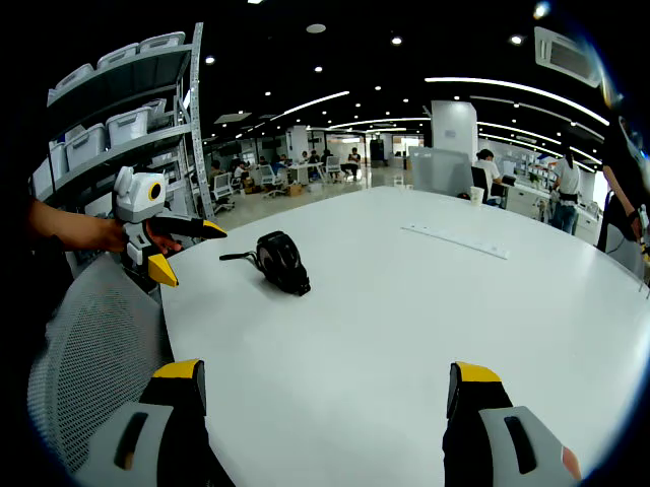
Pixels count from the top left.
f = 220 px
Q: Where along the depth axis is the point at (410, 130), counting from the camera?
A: 4.640 m
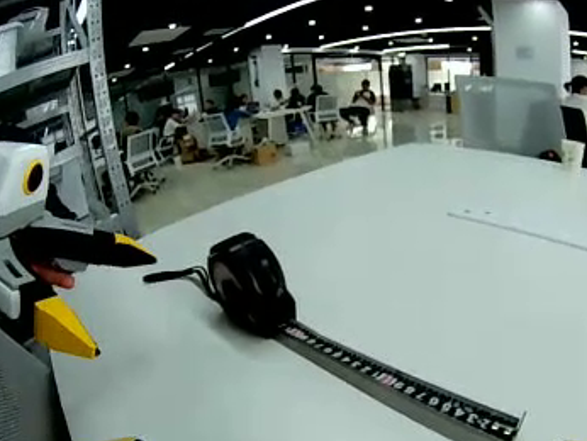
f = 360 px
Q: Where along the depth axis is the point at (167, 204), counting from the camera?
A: 3.659 m
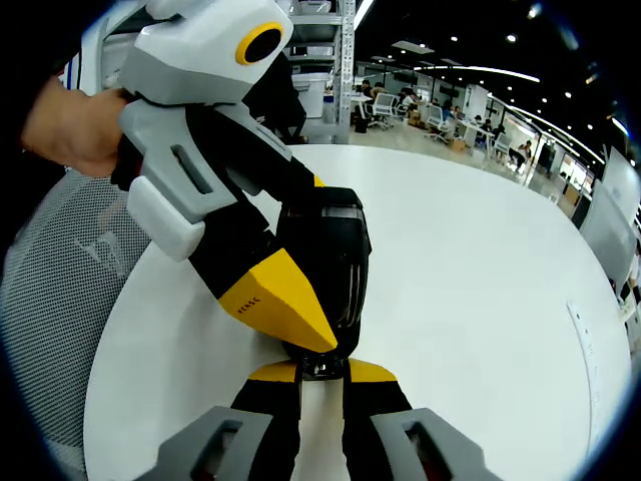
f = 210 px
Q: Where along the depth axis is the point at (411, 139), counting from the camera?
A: 3.210 m
